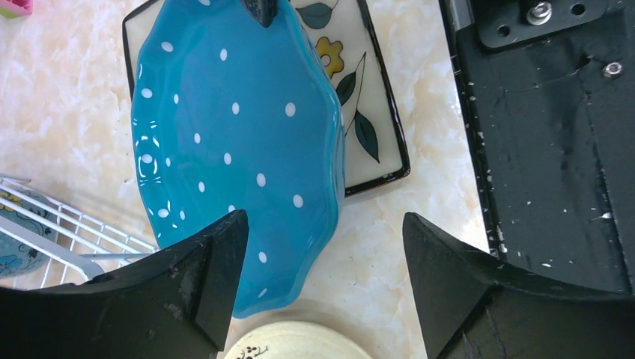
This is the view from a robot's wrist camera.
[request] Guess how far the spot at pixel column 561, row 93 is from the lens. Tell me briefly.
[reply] Close to 0.199 metres.
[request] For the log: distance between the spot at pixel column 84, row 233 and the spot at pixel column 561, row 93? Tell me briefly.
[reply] Around 0.424 metres.
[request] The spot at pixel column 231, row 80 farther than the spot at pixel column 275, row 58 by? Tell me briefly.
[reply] by 0.026 metres
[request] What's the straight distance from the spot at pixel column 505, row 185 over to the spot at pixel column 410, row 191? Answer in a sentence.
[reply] That's roughly 0.060 metres.
